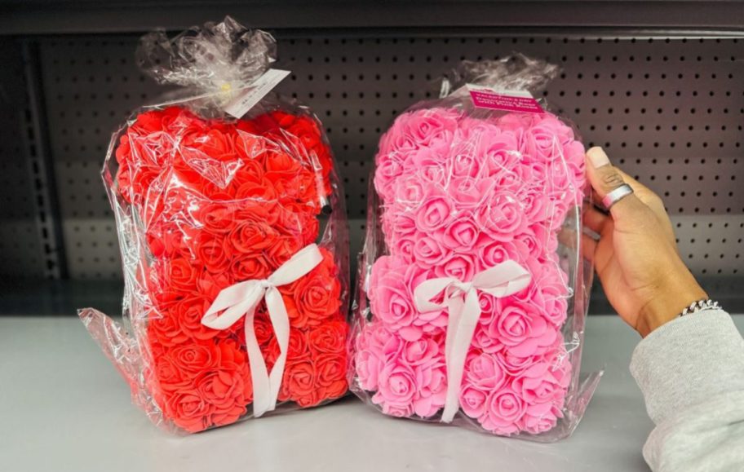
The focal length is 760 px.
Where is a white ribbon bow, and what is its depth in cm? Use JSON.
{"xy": [276, 314], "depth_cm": 53.8}
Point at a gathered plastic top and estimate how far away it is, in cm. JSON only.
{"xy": [207, 55], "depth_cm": 57.5}
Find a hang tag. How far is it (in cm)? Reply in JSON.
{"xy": [503, 99], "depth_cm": 57.5}
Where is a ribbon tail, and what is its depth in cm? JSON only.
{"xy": [459, 350], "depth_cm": 51.9}
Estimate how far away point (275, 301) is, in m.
0.536
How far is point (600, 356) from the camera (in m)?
0.649
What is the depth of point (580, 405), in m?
0.548
